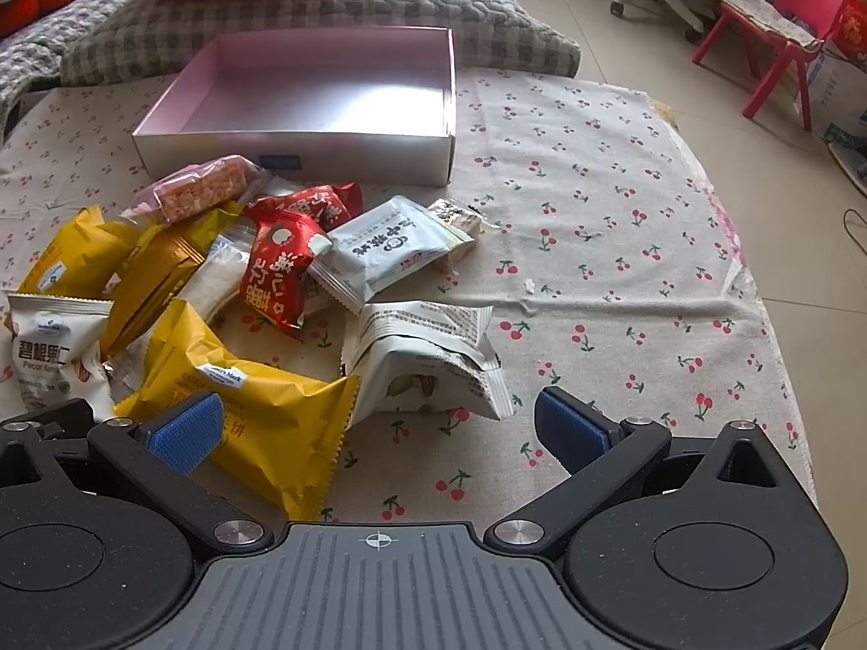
What's the overall length of the grey-white packet at (392, 244) (meters)? 0.083
